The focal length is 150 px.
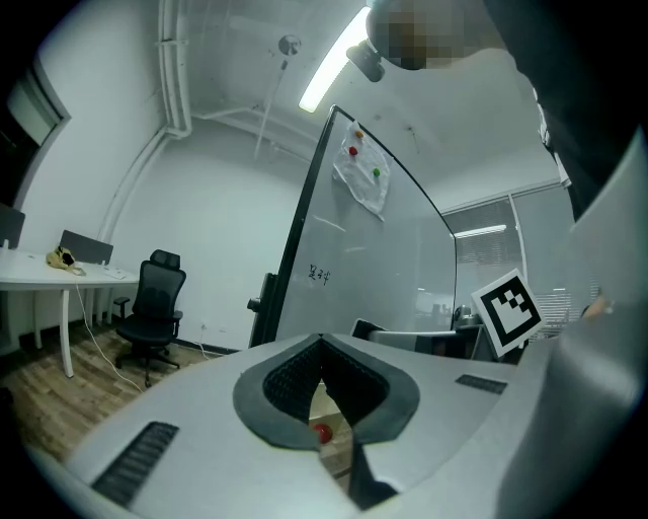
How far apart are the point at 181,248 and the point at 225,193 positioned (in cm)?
95.1

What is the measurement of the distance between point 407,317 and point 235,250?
80.82 inches

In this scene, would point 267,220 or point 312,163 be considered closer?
point 312,163

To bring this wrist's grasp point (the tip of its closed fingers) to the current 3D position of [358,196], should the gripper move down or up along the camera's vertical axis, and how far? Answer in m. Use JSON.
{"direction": "up", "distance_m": 0.223}

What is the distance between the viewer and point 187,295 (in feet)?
4.999

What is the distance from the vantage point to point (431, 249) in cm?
63.5

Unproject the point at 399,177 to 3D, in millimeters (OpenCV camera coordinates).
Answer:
(303, -326, 522)

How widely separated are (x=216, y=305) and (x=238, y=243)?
0.866 metres

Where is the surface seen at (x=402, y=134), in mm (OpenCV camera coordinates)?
(1275, -2010, 1858)

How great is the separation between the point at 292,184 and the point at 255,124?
120.5 cm

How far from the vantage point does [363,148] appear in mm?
422

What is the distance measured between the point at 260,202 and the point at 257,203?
4.9 cm

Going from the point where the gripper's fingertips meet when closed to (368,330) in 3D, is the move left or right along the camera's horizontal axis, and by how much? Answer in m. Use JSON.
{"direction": "right", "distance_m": 0.049}

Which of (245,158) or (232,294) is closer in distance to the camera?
(232,294)

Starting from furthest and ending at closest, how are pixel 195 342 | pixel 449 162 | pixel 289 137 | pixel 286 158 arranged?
pixel 286 158 > pixel 289 137 > pixel 449 162 > pixel 195 342

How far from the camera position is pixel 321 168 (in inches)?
12.65

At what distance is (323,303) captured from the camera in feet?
0.976

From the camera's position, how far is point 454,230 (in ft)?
4.970

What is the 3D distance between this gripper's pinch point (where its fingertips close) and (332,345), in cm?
2.0

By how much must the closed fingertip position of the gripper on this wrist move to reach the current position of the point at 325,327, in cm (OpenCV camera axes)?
(-0.1, 8.4, 18.6)

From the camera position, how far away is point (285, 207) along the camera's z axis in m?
2.286

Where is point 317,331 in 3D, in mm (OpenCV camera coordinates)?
(-10, 141, 285)

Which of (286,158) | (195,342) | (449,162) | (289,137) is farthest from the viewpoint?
(286,158)

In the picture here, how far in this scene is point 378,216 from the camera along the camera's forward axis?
16.29 inches

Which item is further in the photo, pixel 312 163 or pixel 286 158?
pixel 286 158

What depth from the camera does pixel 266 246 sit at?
6.897ft

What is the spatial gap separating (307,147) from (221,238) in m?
2.014
